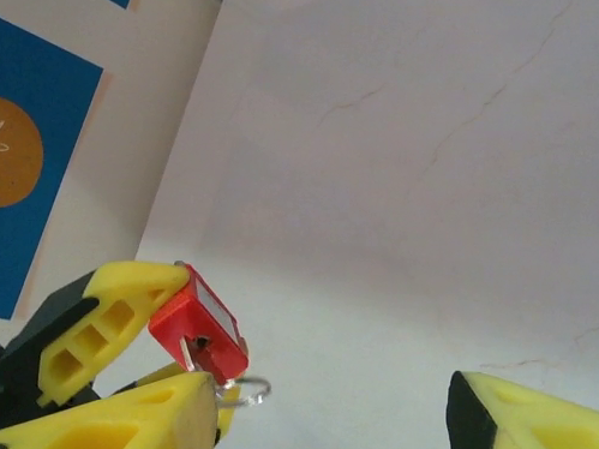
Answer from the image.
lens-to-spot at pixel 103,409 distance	75 mm
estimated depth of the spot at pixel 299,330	398 mm
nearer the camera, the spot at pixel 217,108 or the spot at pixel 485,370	the spot at pixel 485,370
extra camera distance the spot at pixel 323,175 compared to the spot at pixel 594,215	201 mm
